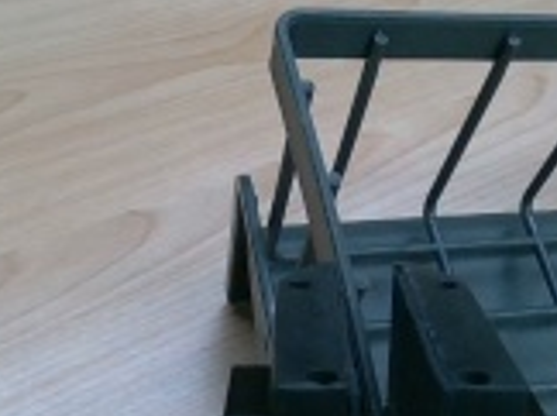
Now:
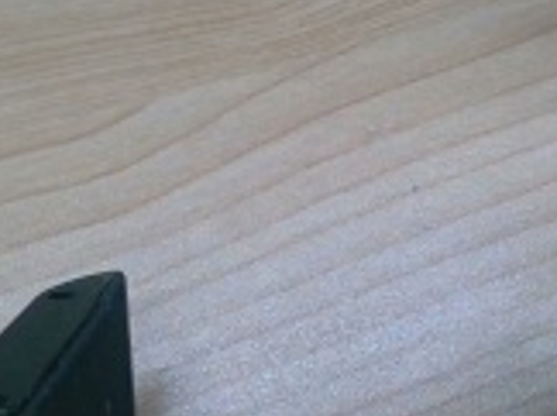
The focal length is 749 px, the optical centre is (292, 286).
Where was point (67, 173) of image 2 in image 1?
out of view
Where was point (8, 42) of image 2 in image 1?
out of view
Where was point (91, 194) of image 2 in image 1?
out of view
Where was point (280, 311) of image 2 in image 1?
out of view
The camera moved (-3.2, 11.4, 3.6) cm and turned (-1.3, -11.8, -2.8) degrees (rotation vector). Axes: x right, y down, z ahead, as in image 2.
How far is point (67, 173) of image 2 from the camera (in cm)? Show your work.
Same point in image 1: out of view, so can't triangulate
Depth by eye: about 13.2 cm
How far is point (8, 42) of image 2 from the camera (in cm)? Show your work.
Same point in image 1: out of view, so can't triangulate
Depth by eye: about 14.6 cm
